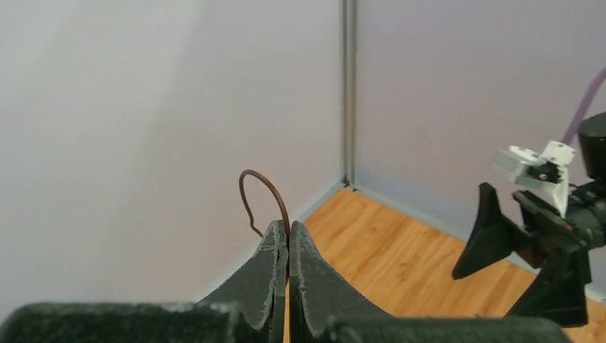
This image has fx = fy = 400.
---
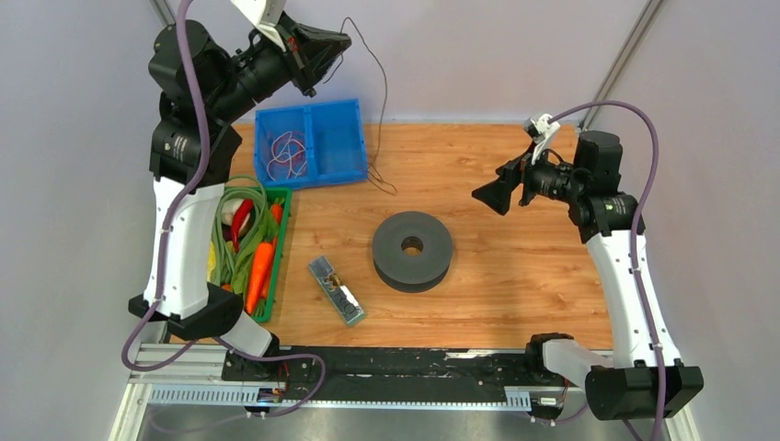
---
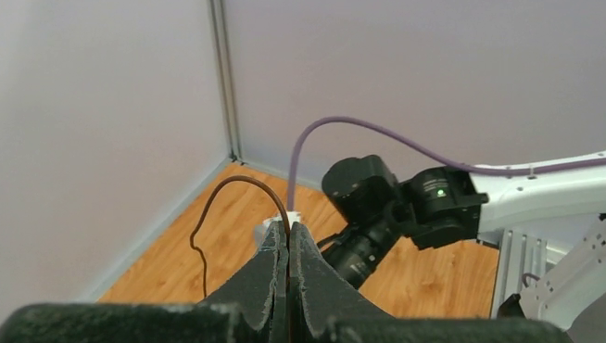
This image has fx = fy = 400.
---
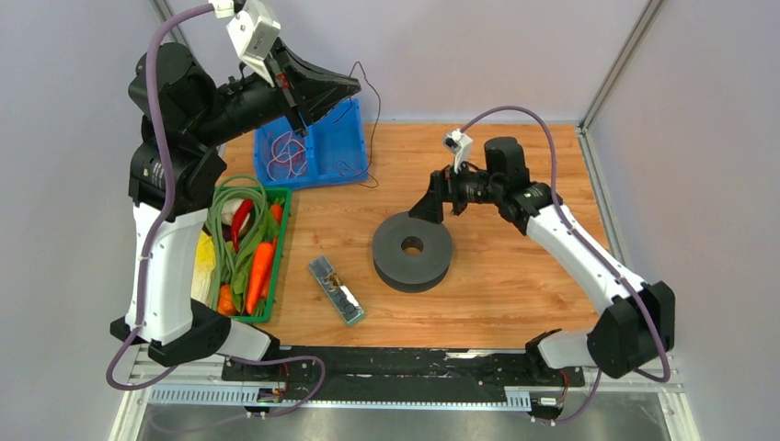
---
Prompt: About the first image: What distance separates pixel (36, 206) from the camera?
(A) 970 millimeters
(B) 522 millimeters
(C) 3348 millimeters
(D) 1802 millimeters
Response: B

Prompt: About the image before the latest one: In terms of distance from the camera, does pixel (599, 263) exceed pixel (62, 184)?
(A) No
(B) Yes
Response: A

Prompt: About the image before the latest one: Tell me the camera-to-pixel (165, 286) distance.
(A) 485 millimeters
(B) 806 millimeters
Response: B

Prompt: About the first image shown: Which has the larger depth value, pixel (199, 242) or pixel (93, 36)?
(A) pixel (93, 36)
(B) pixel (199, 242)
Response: B

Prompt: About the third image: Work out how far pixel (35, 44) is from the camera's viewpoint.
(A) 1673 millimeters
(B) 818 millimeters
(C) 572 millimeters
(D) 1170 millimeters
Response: C

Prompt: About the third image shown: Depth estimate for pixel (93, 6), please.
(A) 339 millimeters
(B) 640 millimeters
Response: B

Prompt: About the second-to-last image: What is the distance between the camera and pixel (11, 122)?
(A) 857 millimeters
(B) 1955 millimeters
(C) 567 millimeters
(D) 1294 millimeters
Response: C

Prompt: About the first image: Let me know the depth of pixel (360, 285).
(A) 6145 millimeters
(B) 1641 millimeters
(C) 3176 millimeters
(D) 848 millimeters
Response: D

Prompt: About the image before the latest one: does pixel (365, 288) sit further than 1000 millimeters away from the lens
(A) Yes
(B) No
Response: B

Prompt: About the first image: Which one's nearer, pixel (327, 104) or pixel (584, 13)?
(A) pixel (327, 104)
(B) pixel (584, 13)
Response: B

